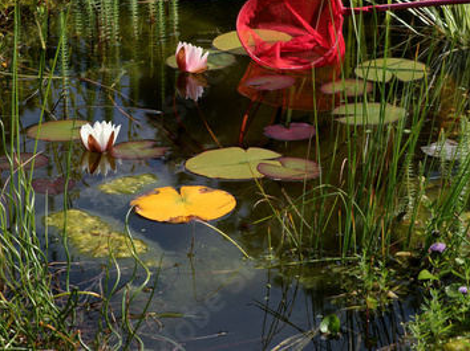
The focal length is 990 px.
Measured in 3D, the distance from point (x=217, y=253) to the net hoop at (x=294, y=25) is 80 cm.
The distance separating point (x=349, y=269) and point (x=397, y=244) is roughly 10 cm.
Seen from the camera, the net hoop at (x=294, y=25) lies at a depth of 219 cm.
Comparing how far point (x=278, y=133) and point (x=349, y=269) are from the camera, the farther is point (x=278, y=133).
